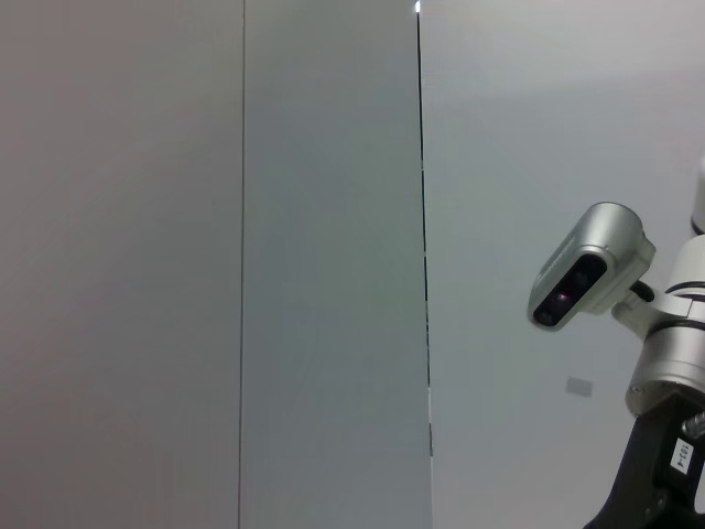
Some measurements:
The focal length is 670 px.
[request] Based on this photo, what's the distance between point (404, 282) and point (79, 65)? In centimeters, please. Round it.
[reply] 53cm.
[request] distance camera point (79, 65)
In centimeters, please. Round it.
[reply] 48cm.
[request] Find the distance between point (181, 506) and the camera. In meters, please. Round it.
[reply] 0.53m.
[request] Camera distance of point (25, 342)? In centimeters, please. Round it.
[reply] 43cm.
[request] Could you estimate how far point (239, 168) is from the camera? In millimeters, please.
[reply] 628mm.
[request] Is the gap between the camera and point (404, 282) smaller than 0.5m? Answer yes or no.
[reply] No.
